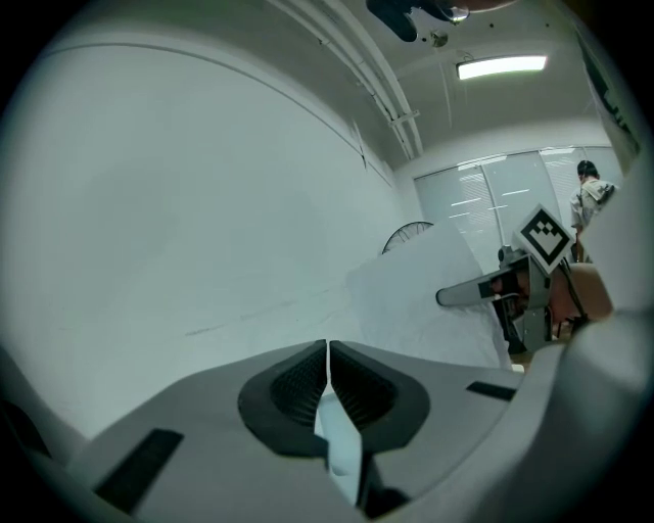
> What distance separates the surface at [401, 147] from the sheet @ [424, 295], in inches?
Around 122.7 inches, point to point.
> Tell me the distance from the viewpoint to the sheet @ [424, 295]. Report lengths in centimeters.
Maybe 19.8 centimeters.
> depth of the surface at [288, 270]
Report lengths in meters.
Depth: 0.526 meters.
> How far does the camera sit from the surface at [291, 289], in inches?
That's 20.6 inches.
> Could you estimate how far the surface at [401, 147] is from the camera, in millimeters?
Depth: 2201 millimeters.
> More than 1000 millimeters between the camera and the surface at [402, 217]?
Yes.
